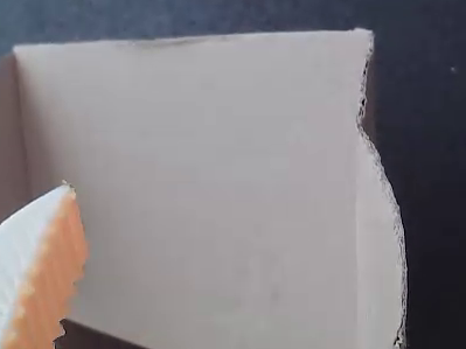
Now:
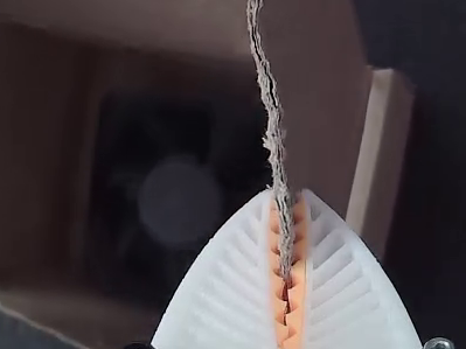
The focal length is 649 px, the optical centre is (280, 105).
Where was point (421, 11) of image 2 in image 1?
[461, 275]
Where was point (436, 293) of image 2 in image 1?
out of view
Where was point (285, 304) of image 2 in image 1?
out of view
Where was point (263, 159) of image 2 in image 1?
out of view
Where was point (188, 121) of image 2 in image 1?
out of view
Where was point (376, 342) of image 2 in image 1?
out of view
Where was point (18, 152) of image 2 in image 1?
out of view
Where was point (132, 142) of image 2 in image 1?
out of view
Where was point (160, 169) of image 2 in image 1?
out of view
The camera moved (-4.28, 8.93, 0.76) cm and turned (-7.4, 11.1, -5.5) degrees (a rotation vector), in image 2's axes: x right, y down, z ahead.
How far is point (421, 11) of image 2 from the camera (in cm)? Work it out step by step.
Match in image 1: (461, 275)
Lens distortion: too large to triangulate
Depth by eye ≈ 28.7 cm
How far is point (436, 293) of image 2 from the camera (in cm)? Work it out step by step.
Match in image 1: out of view, so can't triangulate
Depth by eye ≈ 27.3 cm
